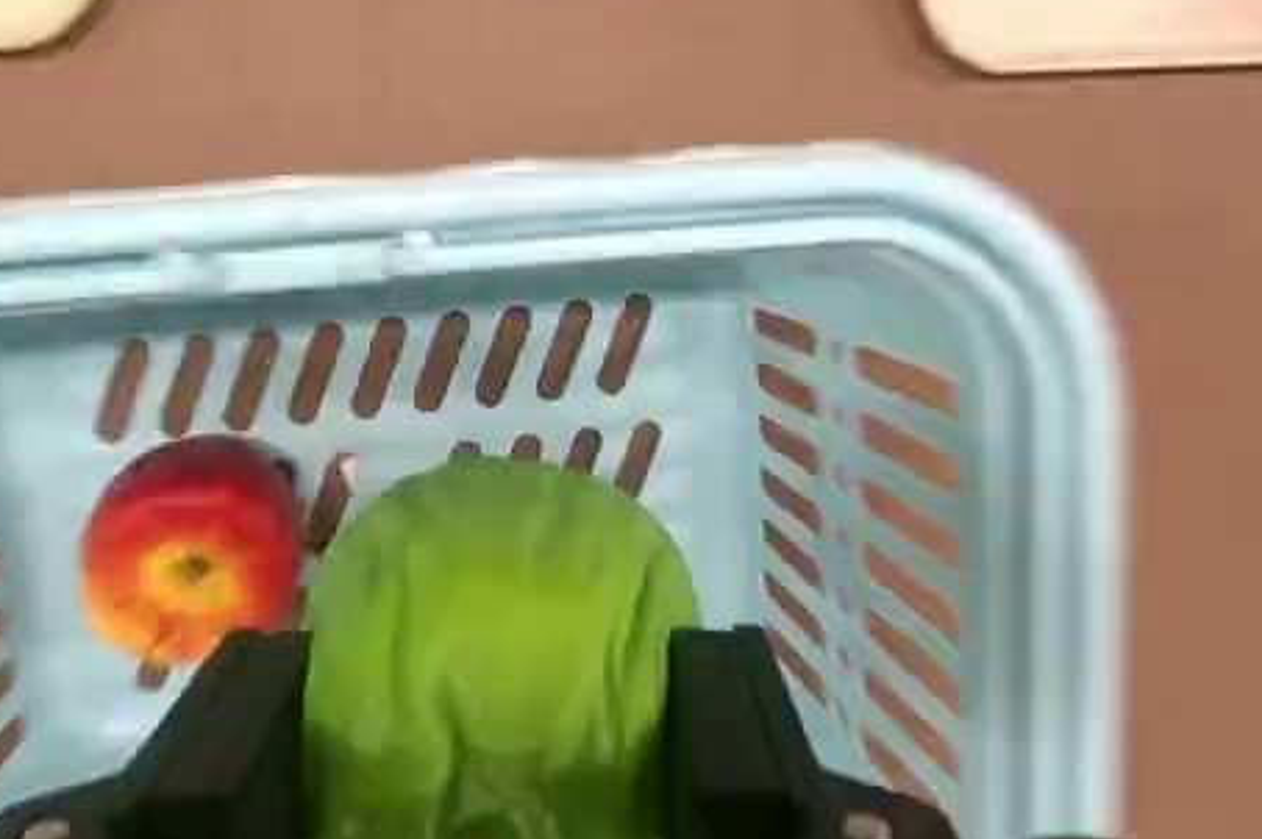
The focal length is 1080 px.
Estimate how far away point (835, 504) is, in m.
0.322
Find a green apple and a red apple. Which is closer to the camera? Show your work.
Green apple: at (493, 682), depth ≈ 12.2 cm
Red apple: at (184, 548), depth ≈ 31.8 cm
Depths: 12.2 < 31.8
Answer: green apple
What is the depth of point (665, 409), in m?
0.390
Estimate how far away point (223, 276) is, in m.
0.202
